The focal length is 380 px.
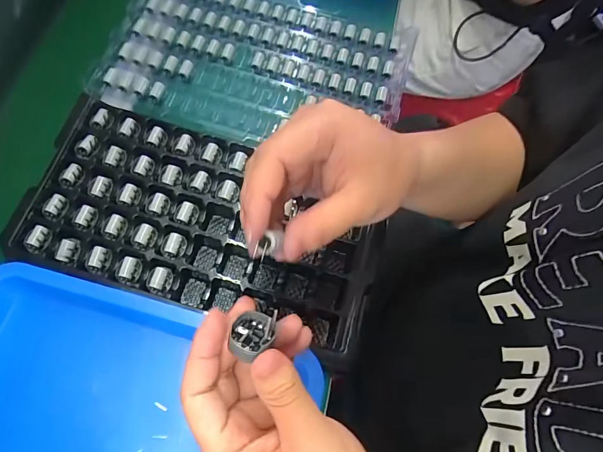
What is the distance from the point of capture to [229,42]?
0.483 m

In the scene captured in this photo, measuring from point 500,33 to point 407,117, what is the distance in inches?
8.70

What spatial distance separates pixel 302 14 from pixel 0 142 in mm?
1802

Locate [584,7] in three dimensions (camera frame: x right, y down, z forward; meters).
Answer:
(0.482, -0.378, 0.755)

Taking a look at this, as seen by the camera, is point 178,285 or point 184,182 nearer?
point 178,285

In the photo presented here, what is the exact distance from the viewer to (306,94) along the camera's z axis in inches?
18.55

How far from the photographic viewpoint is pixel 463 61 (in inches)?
30.02

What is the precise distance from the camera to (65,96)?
58.58 inches

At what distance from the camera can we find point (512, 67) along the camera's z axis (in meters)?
0.793

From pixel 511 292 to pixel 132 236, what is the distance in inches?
12.95

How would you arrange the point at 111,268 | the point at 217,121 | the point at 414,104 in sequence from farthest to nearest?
1. the point at 414,104
2. the point at 217,121
3. the point at 111,268

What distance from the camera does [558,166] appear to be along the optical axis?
31.2 centimetres

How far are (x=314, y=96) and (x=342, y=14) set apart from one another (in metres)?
0.150

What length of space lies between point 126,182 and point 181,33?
223mm

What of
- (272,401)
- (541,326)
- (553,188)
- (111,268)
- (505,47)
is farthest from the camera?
(505,47)

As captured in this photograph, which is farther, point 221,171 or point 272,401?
point 221,171

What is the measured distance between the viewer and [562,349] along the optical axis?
255 millimetres

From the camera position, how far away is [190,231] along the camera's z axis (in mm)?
372

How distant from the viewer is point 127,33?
469mm

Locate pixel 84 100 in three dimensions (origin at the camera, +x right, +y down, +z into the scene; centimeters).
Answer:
(-24.8, -14.2, 40.6)

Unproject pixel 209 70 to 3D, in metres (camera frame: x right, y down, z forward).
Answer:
(-0.117, -0.191, 0.465)

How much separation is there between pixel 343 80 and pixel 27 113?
1760mm

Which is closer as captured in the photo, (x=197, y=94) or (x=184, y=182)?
(x=184, y=182)
